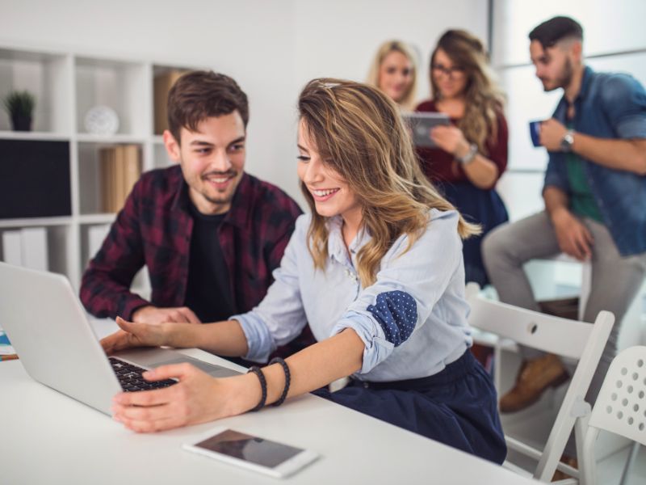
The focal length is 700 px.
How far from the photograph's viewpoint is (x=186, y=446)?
92cm

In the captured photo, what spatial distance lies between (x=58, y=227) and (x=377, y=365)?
234cm

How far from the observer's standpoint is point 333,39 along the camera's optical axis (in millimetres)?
4457

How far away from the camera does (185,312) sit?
1590mm

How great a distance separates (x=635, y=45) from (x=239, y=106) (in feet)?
8.61

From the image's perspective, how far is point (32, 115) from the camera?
3199 mm

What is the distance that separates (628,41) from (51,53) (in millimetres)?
2894

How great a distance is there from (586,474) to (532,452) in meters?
0.30

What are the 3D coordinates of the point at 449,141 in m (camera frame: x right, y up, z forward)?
(0.55, 0.44, 3.03)

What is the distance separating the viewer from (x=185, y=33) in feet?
13.1

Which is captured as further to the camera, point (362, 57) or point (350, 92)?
point (362, 57)

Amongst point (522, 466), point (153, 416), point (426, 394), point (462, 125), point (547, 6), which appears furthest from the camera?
point (547, 6)

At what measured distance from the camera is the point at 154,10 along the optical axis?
386 cm

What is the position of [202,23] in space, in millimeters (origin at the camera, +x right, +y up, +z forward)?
(-704, 1273, 4086)

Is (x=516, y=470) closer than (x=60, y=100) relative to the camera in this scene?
Yes

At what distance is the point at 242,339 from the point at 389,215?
423mm

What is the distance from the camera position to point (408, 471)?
0.86 m

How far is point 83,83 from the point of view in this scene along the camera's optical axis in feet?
11.7

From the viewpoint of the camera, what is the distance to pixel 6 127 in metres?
3.31

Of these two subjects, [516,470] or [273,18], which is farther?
[273,18]

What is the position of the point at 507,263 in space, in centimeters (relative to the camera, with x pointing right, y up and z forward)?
(75, -8, 286)

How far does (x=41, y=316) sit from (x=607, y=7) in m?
3.64

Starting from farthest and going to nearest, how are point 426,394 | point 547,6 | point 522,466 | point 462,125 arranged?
point 547,6 > point 462,125 > point 522,466 > point 426,394
